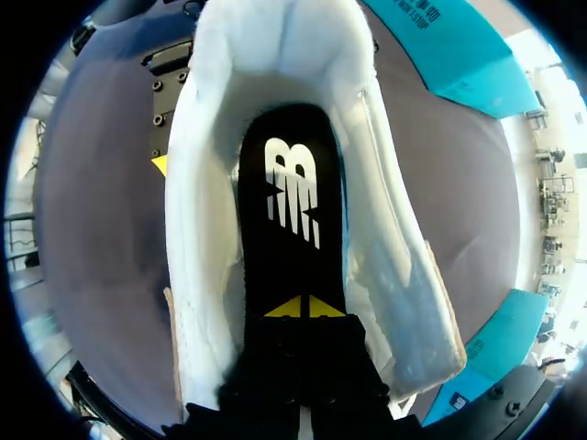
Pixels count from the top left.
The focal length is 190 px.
Q: camera distance: the insole at (294, 182) less than the surface at (454, 162)?
A: Yes.
Q: camera distance: the surface at (171, 359) less than the surface at (445, 166)?
A: Yes.
Q: camera distance: the surface at (162, 258) less than the surface at (447, 151)?
A: Yes.
Q: The surface at (462, 271) is how far from the camera? Tell me briefly.
A: Around 18.2cm.
Q: Distance of the surface at (448, 181) from the lens? Tell me briefly.
A: That's 16.8cm.
Q: The surface at (162, 258) is how far from the insole at (294, 182)? Tell me briefly.
A: They're about 11.5cm apart.
